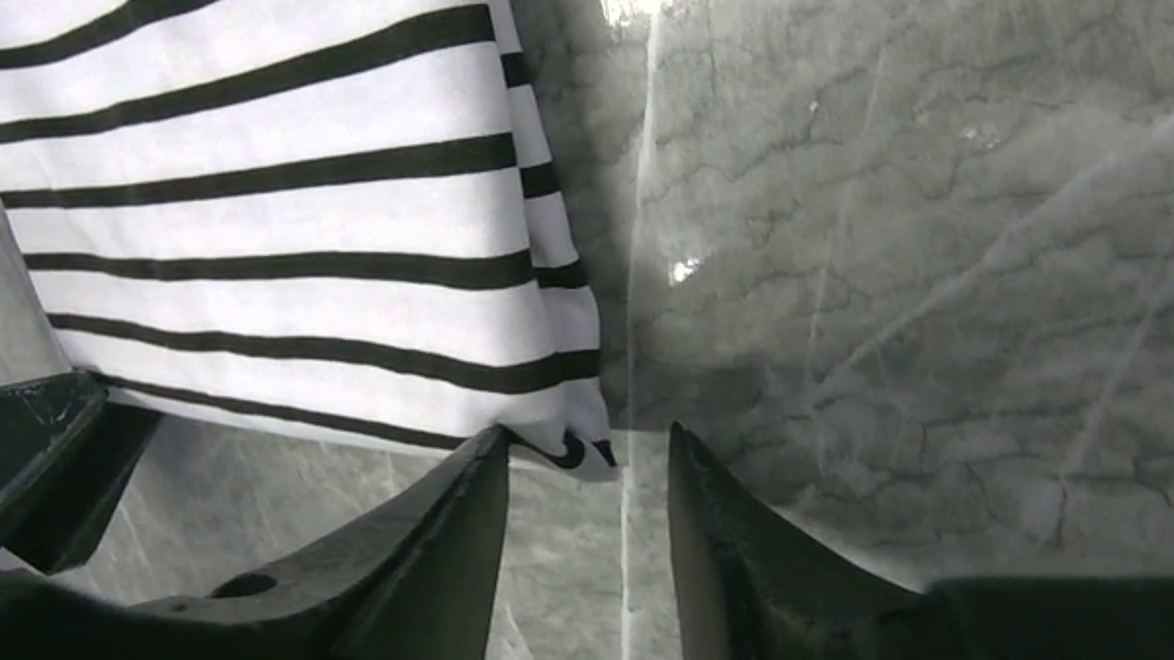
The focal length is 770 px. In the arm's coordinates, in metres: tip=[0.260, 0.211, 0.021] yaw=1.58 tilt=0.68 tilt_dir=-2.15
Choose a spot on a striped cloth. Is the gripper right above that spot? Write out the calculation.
Striped cloth: pixel (260, 141)
Where the gripper would land: (586, 448)
Offset right in the image: about -0.073 m
Offset up in the image: about 0.051 m
Image right, in the arm's axes = (cos(yaw), sin(yaw)) = (cos(1.58), sin(1.58)) = (-0.009, 1.000)
Image up, in the arm's axes = (-sin(yaw), cos(yaw)) = (-1.000, -0.009)
Move = offset right * image right + offset up * image up = -0.073 * (-0.009, 1.000) + 0.051 * (-1.000, -0.009) = (-0.050, -0.073) m
New position = tip + move = (0.260, 0.211) + (-0.050, -0.073) = (0.210, 0.138) m
Distance to move = sqrt((-0.050)^2 + (-0.073)^2) = 0.088 m
Lined up (within 0.02 m)? 0.088 >= 0.02, so no
